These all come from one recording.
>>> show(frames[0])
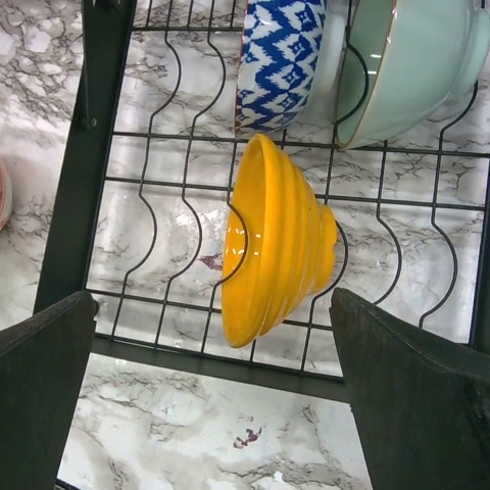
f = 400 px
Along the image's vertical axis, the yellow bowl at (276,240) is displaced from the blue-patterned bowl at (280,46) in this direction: down.
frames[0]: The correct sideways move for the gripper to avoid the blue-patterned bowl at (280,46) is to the left.
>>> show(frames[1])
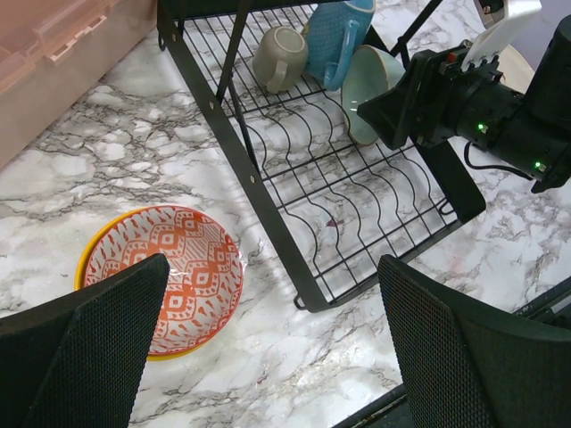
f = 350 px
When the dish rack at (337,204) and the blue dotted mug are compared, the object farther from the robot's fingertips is the blue dotted mug.
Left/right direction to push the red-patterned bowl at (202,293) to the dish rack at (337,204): right.
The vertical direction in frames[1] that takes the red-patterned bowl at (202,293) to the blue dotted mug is up.
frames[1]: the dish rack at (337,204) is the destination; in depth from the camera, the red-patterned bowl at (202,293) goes farther
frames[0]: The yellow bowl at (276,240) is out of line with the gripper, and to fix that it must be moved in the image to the left.
